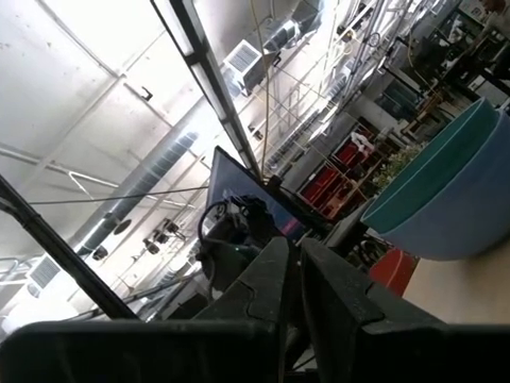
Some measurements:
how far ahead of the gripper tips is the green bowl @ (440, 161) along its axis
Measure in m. 0.152
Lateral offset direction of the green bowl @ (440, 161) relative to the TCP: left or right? right
